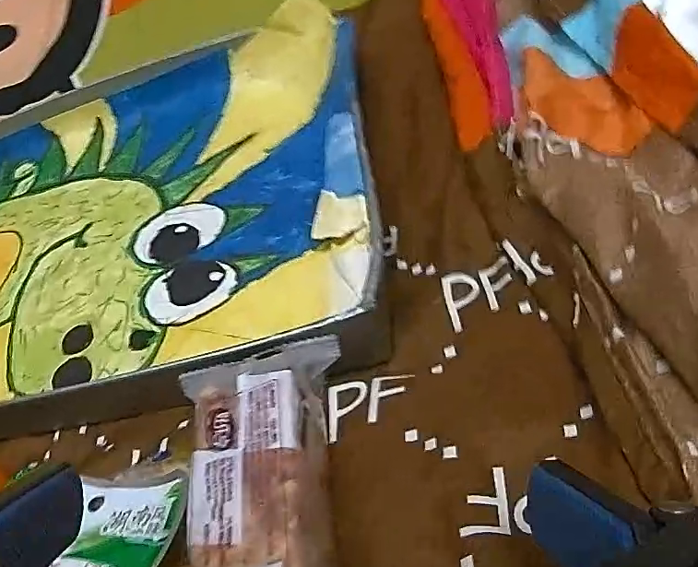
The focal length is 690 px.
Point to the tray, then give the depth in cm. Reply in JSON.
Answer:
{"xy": [113, 256], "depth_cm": 37.4}

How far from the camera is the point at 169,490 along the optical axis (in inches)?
8.69

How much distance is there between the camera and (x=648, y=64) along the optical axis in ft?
0.904

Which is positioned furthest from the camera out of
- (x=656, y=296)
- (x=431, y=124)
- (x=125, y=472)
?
(x=431, y=124)

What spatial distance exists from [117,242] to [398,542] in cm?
26.0

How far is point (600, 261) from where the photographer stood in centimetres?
21.8

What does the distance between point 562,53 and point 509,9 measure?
0.064 meters

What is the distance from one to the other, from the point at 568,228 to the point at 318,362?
0.103 meters

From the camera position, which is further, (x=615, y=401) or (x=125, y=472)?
(x=125, y=472)

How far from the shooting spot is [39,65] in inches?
19.76

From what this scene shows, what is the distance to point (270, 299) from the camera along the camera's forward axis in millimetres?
317

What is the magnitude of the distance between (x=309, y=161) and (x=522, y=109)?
0.126 m

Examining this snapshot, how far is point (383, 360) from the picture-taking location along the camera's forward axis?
268 mm

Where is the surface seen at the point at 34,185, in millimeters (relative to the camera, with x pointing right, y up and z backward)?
(-221, 70, -448)

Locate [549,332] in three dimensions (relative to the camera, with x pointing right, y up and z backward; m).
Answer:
(0.073, -0.018, -0.245)

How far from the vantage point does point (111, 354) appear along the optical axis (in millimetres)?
327

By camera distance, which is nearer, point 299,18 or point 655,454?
point 655,454

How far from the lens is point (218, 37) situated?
463 millimetres
